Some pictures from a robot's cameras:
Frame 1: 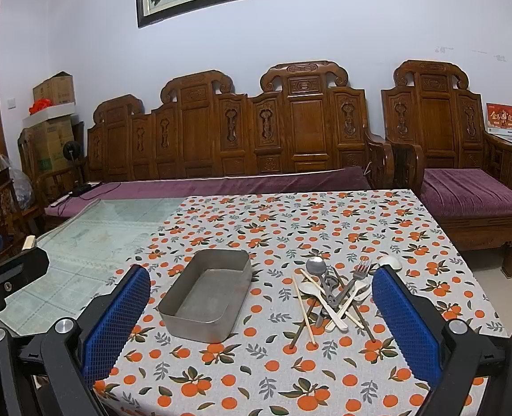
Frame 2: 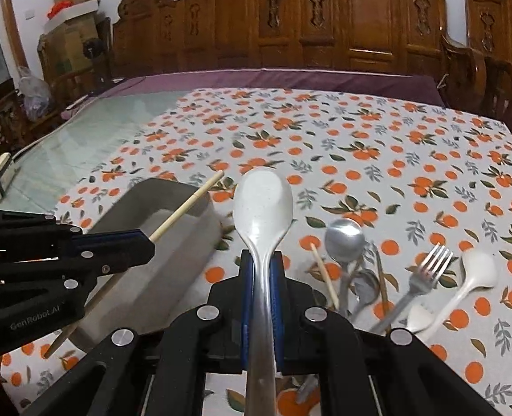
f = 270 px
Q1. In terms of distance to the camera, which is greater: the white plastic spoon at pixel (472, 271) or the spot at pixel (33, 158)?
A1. the spot at pixel (33, 158)

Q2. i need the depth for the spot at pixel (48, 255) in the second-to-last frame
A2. around 72.5cm

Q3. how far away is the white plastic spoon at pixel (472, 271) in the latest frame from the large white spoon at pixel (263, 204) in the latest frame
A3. around 23.0cm

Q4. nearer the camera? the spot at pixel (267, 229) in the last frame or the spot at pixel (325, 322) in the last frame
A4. the spot at pixel (325, 322) in the last frame

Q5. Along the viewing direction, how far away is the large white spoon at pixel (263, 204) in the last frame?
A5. around 13.2cm

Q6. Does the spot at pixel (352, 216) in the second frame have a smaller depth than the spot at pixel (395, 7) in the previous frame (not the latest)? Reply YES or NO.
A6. YES

